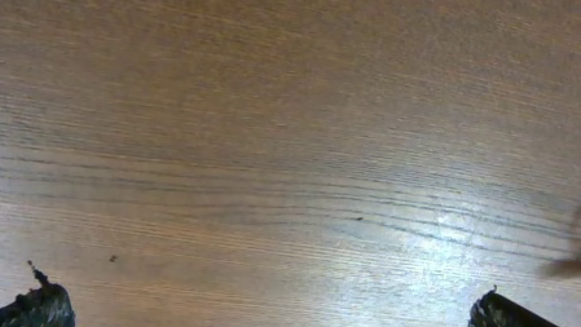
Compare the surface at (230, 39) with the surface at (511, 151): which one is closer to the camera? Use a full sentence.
In the comparison between the surface at (230, 39) and the surface at (511, 151), the closer to the camera is the surface at (230, 39).
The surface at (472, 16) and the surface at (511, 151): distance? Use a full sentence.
The real-world distance between the surface at (472, 16) and the surface at (511, 151) is approximately 3.6 inches.
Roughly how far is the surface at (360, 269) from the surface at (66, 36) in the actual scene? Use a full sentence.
distance from the surface at (360, 269) to the surface at (66, 36) is roughly 8.8 inches
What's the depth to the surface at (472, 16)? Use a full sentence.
From the lens, the surface at (472, 16) is about 8.9 inches away.
